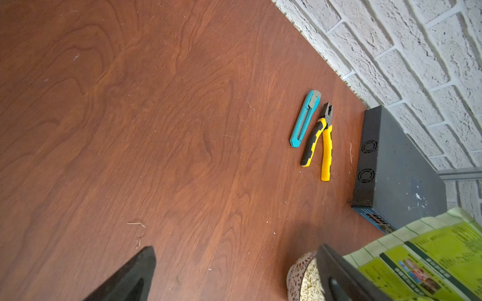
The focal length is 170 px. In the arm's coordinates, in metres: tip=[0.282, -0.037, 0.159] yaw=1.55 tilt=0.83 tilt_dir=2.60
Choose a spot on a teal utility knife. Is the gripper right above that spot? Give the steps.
Teal utility knife: at (310, 104)
Going straight down, the gripper lands at: (183, 220)
Gap right in the image ~ 0.252 m
Gap up in the image ~ 0.210 m
Image right, in the arm's axes = (cos(yaw), sin(yaw)) = (cos(1.55), sin(1.55)) = (0.021, 1.000)
Image up, in the arm's axes = (-sin(yaw), cos(yaw)) = (-1.000, 0.021)
Move = gap right * image right + gap up * image up = 0.252 * (0.021, 1.000) + 0.210 * (-1.000, 0.021) = (-0.205, 0.256) m
Goal = tip + move = (0.282, -0.037) + (-0.205, 0.256) = (0.077, 0.219) m
Distance to move = sqrt((-0.205)**2 + 0.256**2) = 0.328 m
Lined up (within 0.02 m)? 0.328 >= 0.02, so no
